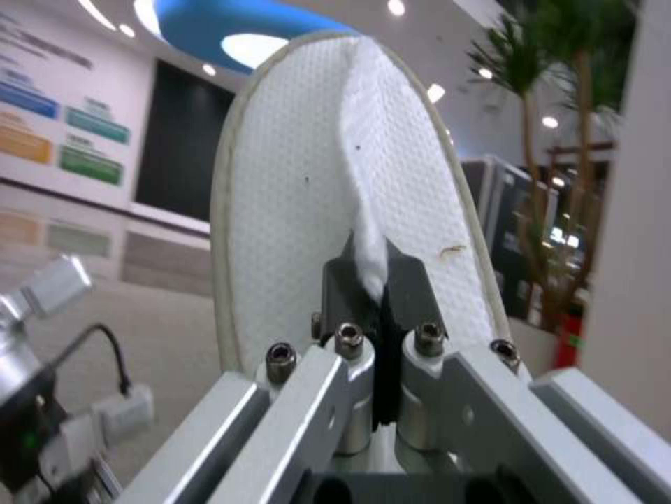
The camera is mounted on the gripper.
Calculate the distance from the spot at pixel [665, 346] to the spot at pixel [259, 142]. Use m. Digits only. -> 1.304
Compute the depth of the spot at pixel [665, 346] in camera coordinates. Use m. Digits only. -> 0.971
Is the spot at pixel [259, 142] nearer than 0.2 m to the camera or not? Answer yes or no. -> yes
